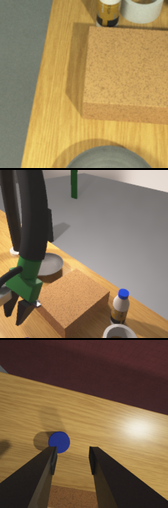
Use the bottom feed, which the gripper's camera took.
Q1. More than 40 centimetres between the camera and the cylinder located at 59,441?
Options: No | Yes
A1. No

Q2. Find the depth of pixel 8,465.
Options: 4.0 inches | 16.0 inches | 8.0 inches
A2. 8.0 inches

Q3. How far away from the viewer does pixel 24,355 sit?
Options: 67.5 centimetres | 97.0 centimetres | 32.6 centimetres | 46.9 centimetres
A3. 46.9 centimetres

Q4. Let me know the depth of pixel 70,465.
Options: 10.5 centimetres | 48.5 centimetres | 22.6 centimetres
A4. 22.6 centimetres

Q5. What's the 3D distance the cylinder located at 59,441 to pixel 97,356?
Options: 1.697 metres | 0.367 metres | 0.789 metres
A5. 0.367 metres

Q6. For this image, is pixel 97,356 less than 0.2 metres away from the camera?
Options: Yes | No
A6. No

